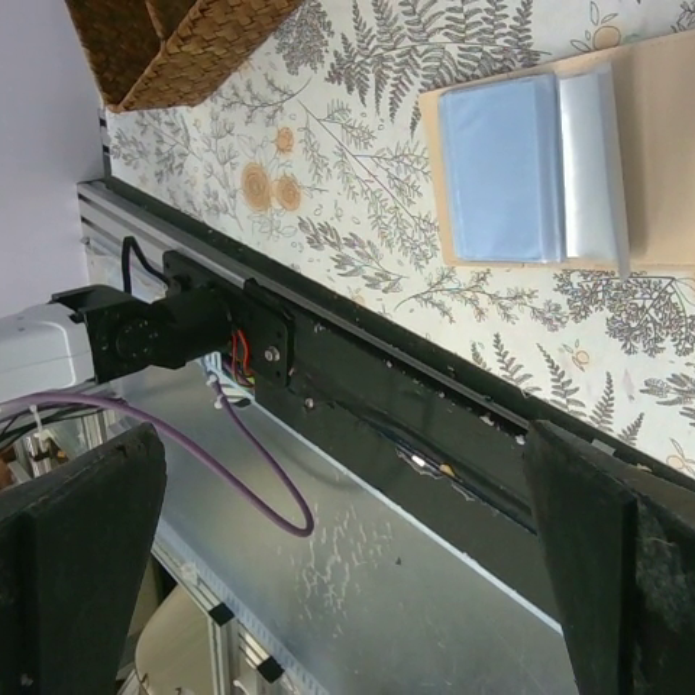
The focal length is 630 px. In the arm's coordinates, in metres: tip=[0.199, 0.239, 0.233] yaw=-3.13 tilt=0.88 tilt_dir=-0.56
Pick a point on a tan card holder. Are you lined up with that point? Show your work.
Tan card holder: at (685, 145)
Spot straight below the gripper: (691, 248)
Offset right in the picture ≈ -0.012 m
Offset up in the picture ≈ 0.044 m
Picture right, in the arm's axes = (cos(yaw), sin(yaw)) = (cos(-3.13), sin(-3.13)) = (-1.000, -0.012)
Picture up, in the arm's axes = (-sin(yaw), cos(yaw)) = (0.012, -1.000)
Move = offset right × picture right + offset up × picture up = -0.012 × (-1.000, -0.012) + 0.044 × (0.012, -1.000) = (0.013, -0.044) m
New position = tip + move = (0.199, 0.239) + (0.013, -0.044) = (0.212, 0.195) m
Length of the move = √(0.013² + (-0.044)²) = 0.046 m
Lined up (within 0.02 m)? 0.046 ≥ 0.02, so no
